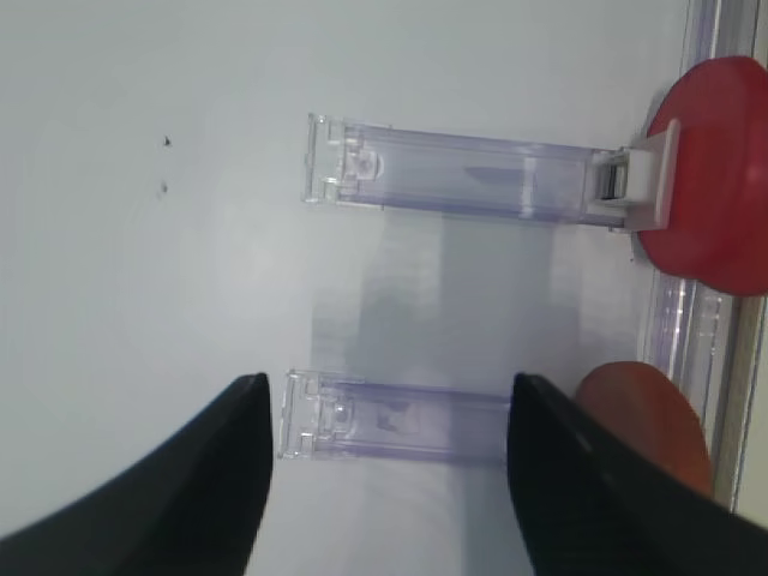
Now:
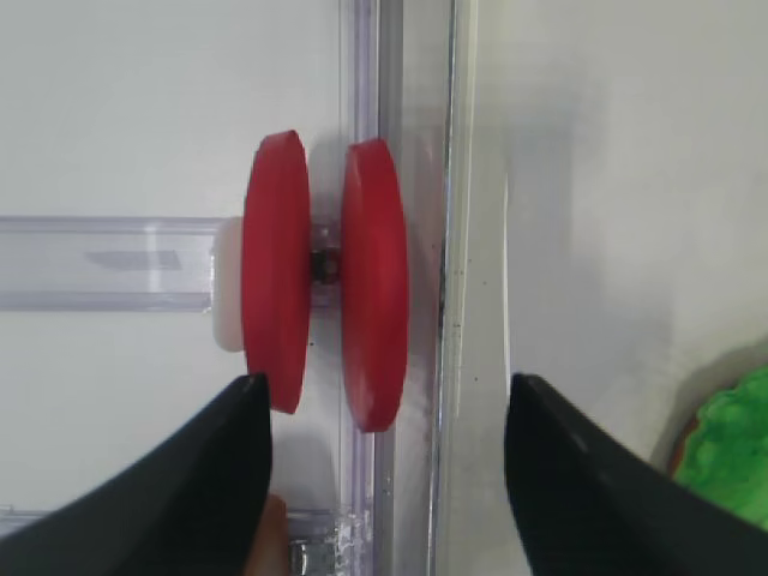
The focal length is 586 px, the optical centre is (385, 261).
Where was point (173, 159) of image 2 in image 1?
[555, 96]
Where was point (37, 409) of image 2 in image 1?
[413, 294]
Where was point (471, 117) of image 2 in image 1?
out of view
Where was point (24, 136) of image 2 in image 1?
[441, 68]
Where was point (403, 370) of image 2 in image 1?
out of view
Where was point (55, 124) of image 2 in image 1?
[467, 61]
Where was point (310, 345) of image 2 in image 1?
[642, 261]
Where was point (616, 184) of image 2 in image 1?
out of view
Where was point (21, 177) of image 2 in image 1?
[433, 100]
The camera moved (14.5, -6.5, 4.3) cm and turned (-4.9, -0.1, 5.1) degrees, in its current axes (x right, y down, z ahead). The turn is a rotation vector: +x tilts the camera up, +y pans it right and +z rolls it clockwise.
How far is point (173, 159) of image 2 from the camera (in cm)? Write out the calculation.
In image 1: (555, 96)
Lens distortion: small
Corrected for the turn = (555, 96) rotated by (4.9, 0.1, -5.1) degrees = (543, 25)
Parallax in x = 543 - 173 = 370 px
Pixels from centre = 543 - 385 = 158 px
Depth = (focal length * move right - pixels from centre * move ahead) / parallax = (586 * 14.5 - 158 * 4.3) / 370 = (8497 - 679.4) / 370 = 7817.6 / 370 = 21.1 cm
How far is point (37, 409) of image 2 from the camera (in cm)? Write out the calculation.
In image 1: (413, 294)
Lens distortion: small
Corrected for the turn = (413, 294) rotated by (4.9, 0.1, -5.1) degrees = (415, 241)
Parallax in x = 415 - 37 = 378 px
Pixels from centre = 415 - 385 = 30 px
Depth = (focal length * move right - pixels from centre * move ahead) / parallax = (586 * 14.5 - 30 * 4.3) / 378 = (8497 - 129) / 378 = 8368 / 378 = 22.1 cm
